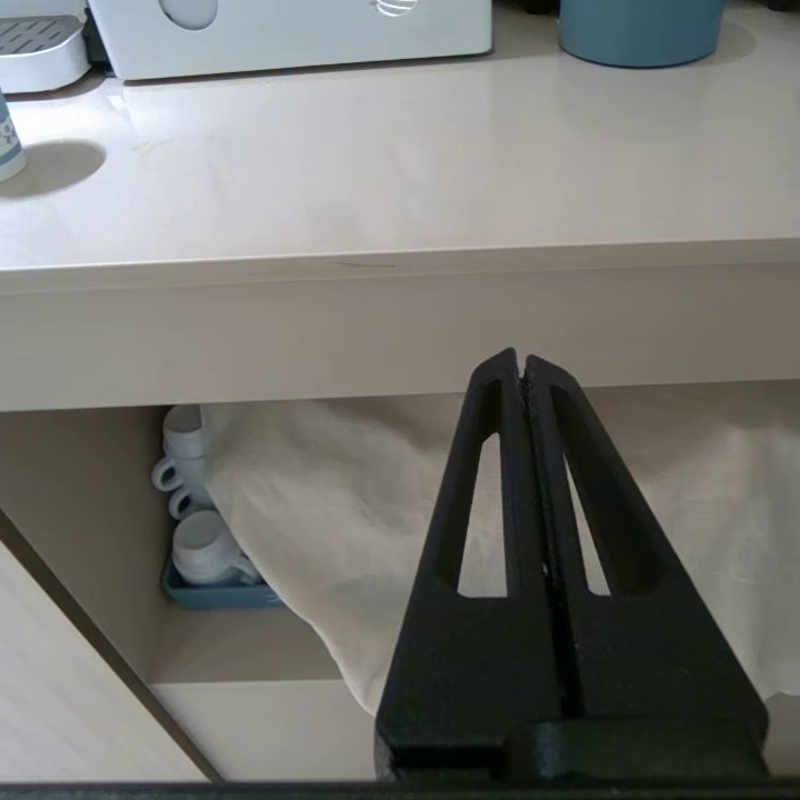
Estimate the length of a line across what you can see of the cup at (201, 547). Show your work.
Physical size ≈ 7.8 cm
Edge pixels: (183, 519), (224, 582)
Size in pixels = √((224 - 183)² + (582 - 519)²) = 75 px
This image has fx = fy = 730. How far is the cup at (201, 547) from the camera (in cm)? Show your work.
Distance = focal length · physical size / size in pixels = 730 · 7.8 / 75 = 75.9 cm
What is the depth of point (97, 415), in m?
0.65
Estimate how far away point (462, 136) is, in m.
0.45
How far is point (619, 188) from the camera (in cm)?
39.2
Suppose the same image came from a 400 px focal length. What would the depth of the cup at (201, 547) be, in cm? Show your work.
Distance = focal length · physical size / size in pixels = 400 · 7.8 / 75 = 41.6 cm
